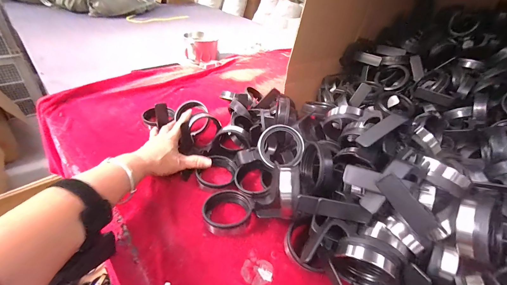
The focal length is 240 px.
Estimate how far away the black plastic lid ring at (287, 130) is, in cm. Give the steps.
Opposite edges: (257, 146), (304, 146)
Actual size: about 7.6 cm
Size in pixels = 304 - 257 = 47 px
Distance = focal length * actual size / size in pixels = 240 * 7.6 / 47 = 38.8 cm
